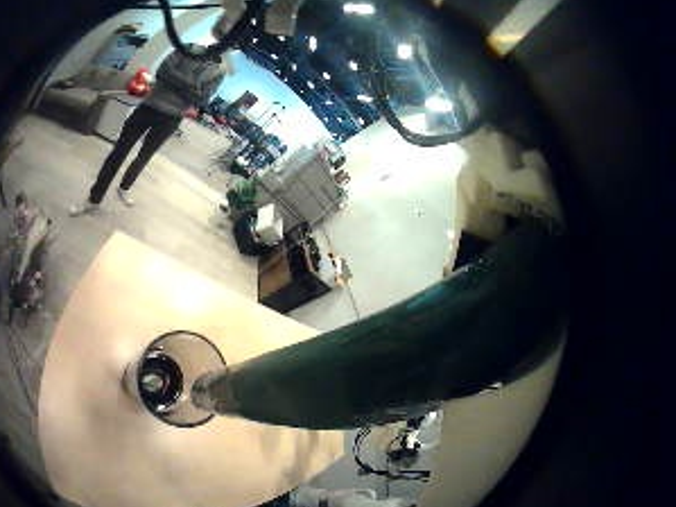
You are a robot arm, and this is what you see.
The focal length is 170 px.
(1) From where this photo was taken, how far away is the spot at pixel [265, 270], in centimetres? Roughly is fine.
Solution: 187 centimetres
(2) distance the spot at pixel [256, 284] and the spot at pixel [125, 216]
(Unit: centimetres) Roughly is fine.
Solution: 154 centimetres
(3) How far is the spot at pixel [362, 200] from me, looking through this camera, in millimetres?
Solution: 2369 millimetres
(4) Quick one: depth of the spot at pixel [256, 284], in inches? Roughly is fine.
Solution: 70 inches
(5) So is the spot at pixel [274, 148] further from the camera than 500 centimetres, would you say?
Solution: No
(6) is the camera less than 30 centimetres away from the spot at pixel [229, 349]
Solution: No
